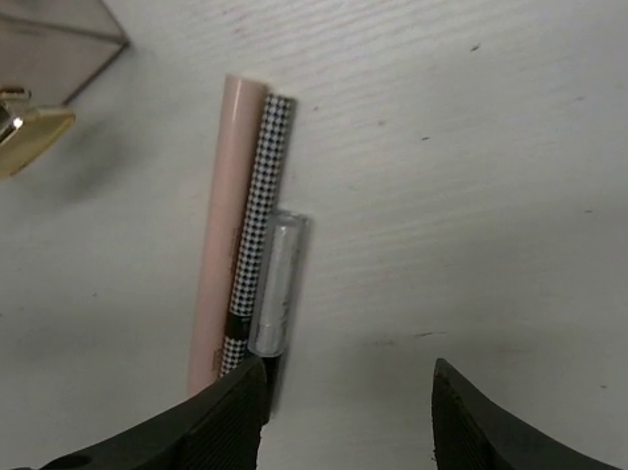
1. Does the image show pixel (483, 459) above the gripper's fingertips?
No
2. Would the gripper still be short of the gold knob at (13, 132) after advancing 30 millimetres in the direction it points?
Yes
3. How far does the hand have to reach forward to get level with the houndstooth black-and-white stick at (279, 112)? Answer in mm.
85 millimetres
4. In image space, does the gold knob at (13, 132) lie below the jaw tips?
No
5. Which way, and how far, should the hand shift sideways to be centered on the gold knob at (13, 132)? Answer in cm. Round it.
10 centimetres to the left
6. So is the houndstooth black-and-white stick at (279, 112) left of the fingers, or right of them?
Left
